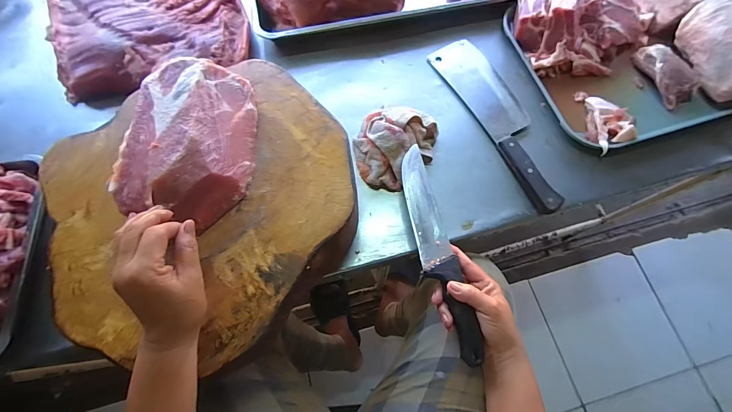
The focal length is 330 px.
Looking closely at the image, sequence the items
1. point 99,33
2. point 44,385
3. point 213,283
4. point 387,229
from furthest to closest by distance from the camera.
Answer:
point 44,385, point 99,33, point 387,229, point 213,283

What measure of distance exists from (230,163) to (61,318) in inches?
10.34

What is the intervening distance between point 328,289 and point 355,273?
12.73 inches

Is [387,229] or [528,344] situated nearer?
[387,229]

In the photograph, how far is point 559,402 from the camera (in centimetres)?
106.6

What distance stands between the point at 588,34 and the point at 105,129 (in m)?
0.813

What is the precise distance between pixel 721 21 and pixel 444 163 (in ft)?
1.629

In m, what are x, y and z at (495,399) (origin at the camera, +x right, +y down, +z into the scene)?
(0.160, 0.239, 0.409)

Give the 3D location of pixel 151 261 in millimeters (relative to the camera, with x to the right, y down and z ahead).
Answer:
(-201, 52, 308)

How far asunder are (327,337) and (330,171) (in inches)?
19.20

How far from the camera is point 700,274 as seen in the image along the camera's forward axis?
1.179 meters

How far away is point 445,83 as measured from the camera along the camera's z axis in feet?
1.998

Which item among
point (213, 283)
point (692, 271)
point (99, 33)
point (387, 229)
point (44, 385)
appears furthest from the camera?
point (692, 271)

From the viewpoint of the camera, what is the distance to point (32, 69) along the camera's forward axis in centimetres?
65.2

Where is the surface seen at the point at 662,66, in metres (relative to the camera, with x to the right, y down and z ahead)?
(0.510, -0.239, 0.568)

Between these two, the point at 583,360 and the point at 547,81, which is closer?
the point at 547,81

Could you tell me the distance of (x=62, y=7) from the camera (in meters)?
0.616

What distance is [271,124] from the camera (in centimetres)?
47.6

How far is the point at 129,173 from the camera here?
1.203 ft

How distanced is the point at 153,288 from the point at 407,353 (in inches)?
14.52

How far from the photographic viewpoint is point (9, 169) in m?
0.514

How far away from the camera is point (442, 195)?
0.544m
